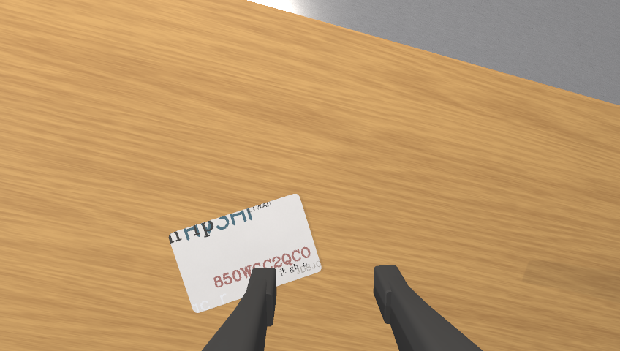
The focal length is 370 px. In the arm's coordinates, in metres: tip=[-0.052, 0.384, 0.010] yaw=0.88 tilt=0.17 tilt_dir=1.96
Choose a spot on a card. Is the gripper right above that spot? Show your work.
Card: at (243, 247)
Where the gripper would land: (307, 242)
Gap right in the image: about -0.041 m
Gap up in the image: about -0.003 m
Image right, in the arm's axes = (cos(yaw), sin(yaw)) = (cos(0.88), sin(0.88)) = (0.637, 0.771)
Image up, in the arm's axes = (-sin(yaw), cos(yaw)) = (-0.771, 0.637)
Move = gap right * image right + gap up * image up = -0.041 * (0.637, 0.771) + (-0.003) * (-0.771, 0.637) = (-0.024, -0.034) m
Goal = tip + move = (-0.052, 0.384) + (-0.024, -0.034) = (-0.076, 0.350) m
Distance to move = sqrt((-0.024)^2 + (-0.034)^2) = 0.042 m
Lined up (within 0.02 m)? 0.042 >= 0.02, so no
